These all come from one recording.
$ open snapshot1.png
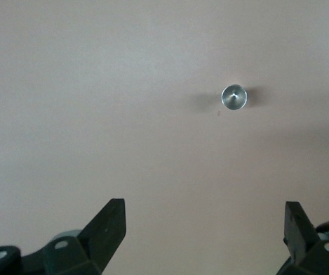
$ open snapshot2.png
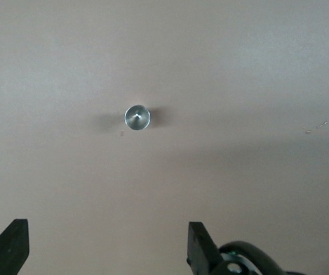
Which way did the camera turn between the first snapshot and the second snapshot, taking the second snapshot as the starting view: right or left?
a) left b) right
a)

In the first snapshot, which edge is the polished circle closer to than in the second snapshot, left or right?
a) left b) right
b)

